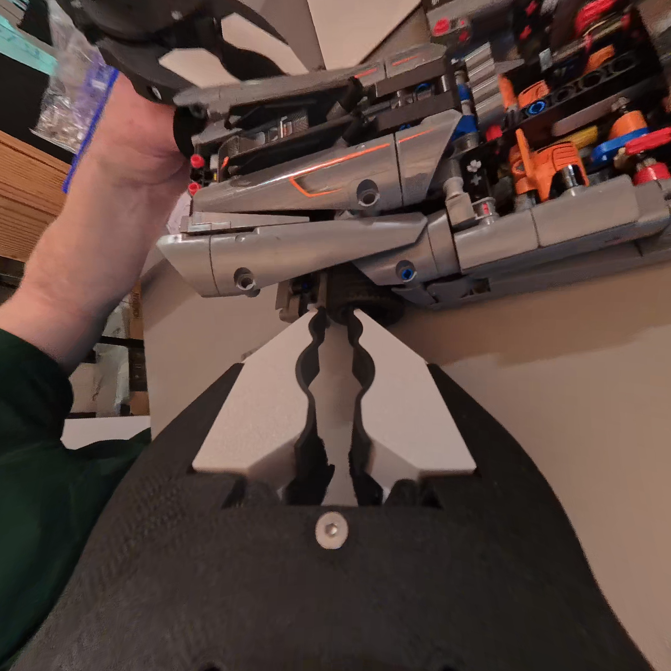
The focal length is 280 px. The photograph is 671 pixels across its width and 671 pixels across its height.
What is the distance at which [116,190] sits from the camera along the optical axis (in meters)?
0.27

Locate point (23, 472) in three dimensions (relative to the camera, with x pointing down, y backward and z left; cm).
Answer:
(14.4, -29.7, 32.9)

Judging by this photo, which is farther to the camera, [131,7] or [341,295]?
[131,7]

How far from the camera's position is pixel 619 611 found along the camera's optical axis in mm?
101

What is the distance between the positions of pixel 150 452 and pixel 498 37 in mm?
205

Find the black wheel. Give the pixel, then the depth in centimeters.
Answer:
[366, 294], 13.2 centimeters

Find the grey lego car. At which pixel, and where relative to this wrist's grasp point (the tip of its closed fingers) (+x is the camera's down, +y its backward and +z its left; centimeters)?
(363, 239), offset (-2.2, 4.3, -1.0)

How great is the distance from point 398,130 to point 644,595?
18.4 cm

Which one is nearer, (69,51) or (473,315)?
(473,315)

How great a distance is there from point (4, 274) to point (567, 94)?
3.05 m

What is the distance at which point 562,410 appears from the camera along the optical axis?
119 mm

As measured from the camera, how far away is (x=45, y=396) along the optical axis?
33.7 centimetres

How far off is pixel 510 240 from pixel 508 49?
0.326 feet

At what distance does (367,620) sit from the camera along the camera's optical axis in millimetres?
40

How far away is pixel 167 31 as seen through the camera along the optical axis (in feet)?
0.53

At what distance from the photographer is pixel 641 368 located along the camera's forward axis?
0.354ft

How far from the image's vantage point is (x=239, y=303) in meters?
0.27

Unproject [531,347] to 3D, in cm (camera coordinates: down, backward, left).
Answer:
(0.6, -13.0, -9.0)
